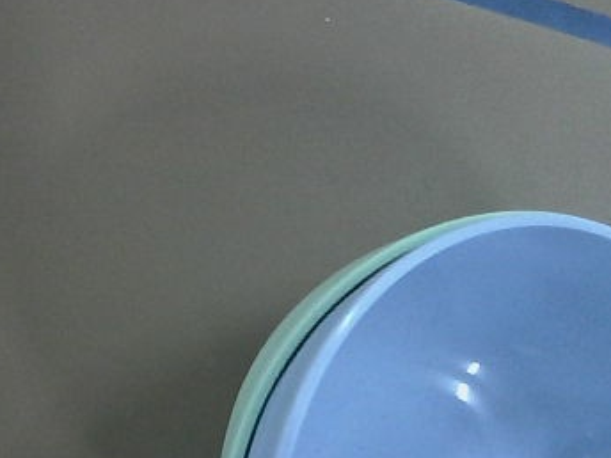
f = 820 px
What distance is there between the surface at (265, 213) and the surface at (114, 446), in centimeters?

8.4

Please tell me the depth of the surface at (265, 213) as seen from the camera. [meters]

0.255

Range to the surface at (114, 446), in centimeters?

24.3

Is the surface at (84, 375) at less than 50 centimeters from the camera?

Yes.

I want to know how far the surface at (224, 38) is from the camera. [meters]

0.250

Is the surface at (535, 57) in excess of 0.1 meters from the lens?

Yes.

